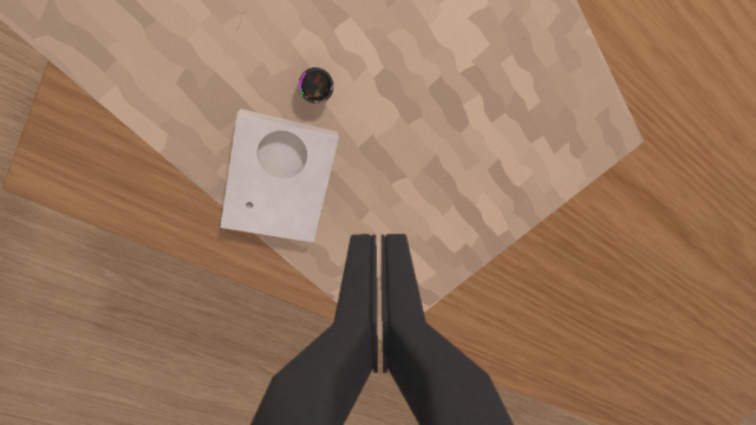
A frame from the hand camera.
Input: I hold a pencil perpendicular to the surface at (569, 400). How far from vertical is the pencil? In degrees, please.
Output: 0°
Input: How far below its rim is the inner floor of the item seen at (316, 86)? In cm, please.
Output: 1.9 centimeters
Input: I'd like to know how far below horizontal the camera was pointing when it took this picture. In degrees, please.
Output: 64°
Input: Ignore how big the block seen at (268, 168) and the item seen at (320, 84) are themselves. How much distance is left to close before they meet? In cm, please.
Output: 2.4 centimeters
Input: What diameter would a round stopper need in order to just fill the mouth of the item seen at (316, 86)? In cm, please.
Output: 2.6 centimeters
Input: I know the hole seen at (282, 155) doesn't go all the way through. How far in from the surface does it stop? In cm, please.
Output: 1.7 centimeters
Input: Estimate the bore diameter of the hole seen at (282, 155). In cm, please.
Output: 4.6 centimeters
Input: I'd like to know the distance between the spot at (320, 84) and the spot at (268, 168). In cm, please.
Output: 9.4 centimeters
